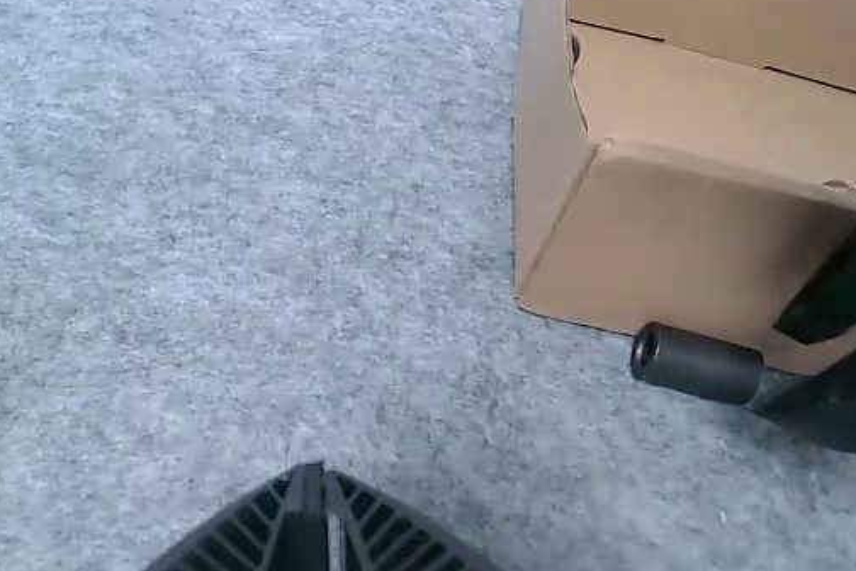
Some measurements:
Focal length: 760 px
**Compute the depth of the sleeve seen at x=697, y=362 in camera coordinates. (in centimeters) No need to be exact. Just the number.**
23

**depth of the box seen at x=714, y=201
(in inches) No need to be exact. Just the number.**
8

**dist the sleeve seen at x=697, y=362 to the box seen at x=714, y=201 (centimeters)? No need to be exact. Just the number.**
5

